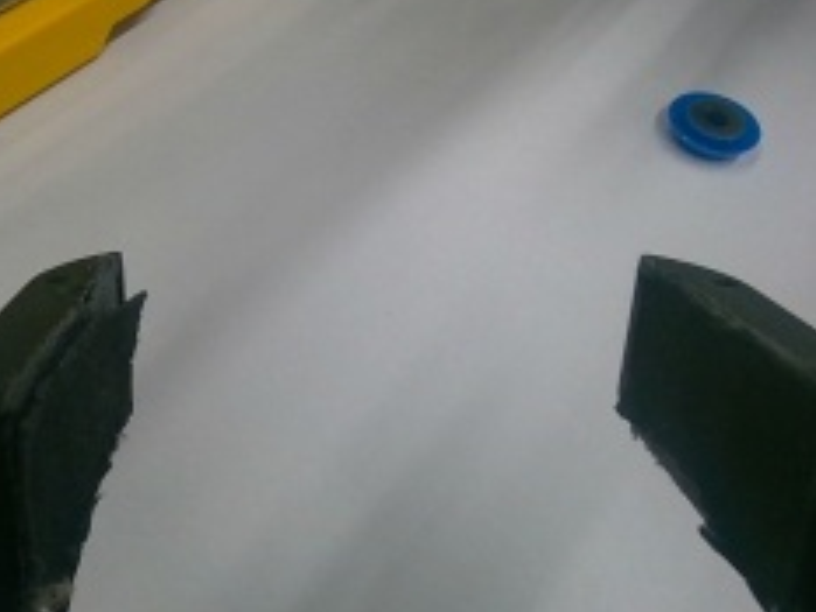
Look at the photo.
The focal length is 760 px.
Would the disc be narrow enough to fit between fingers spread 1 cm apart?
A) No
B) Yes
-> A)
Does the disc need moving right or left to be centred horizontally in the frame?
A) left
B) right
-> A)
